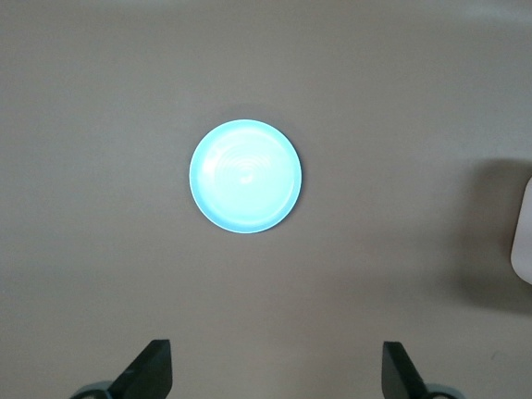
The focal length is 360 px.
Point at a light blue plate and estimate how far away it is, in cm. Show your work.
Position in the image: (245, 173)
Edge pixels: (245, 119), (245, 232)
Apparent size = 232 - 119 = 113 px
Real size ~ 18.5 cm
Distance from the camera = focal length * real size / apparent size = 360 * 18.5 / 113 = 58.9 cm
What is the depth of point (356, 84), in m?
0.586
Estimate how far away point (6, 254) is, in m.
0.632
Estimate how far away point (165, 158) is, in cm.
60.8
